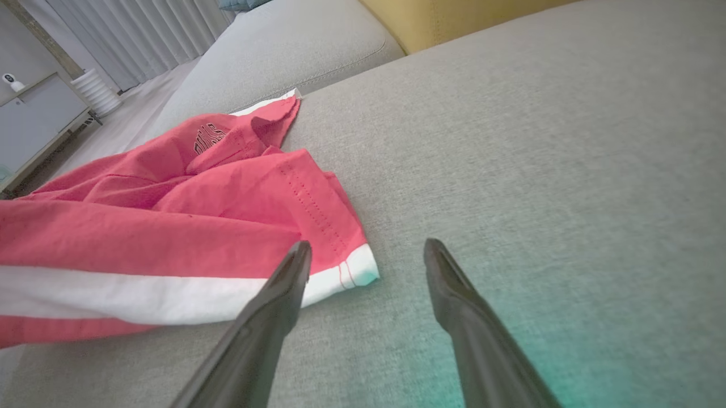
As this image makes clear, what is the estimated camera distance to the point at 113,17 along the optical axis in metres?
2.647

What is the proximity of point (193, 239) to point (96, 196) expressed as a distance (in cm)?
9.5

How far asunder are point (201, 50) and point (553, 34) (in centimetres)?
379.0

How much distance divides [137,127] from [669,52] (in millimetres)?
2562

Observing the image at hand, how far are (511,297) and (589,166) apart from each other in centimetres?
8.5

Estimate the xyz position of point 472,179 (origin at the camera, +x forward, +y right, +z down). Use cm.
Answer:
(15.5, 6.1, -2.6)

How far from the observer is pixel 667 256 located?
105mm

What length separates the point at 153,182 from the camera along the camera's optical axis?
0.678ft

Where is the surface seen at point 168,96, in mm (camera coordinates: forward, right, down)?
(2227, -1593, -1062)

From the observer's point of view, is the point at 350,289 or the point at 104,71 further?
the point at 104,71

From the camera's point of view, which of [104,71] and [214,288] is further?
[104,71]

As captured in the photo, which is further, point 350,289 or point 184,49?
point 184,49

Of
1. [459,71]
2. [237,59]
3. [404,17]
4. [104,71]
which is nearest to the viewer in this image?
[459,71]

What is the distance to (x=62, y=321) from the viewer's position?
0.141 m

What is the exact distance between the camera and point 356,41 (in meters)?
0.504

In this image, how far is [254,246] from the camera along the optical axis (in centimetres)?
14.3

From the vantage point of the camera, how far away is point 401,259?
0.138m

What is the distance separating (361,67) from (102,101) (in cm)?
330.8

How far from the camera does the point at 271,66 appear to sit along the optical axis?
518 millimetres

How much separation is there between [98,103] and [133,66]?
0.799 meters

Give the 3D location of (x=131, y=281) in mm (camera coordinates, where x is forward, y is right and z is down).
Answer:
(135, -115, 27)

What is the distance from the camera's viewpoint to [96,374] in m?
0.152

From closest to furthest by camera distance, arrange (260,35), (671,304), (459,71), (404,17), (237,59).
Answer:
(671,304), (459,71), (404,17), (237,59), (260,35)
